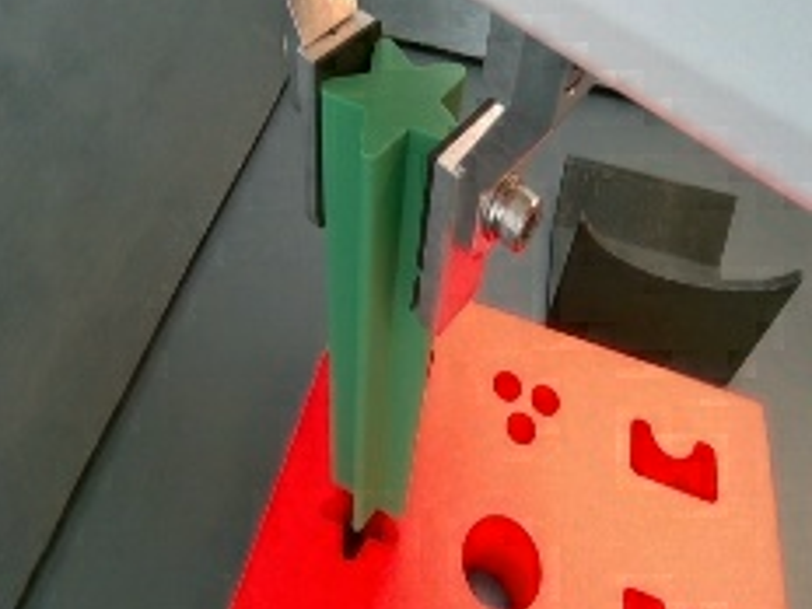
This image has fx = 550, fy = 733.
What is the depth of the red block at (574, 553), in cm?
25.2
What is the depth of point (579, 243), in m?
0.33
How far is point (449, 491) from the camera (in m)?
0.26
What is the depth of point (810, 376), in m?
0.35
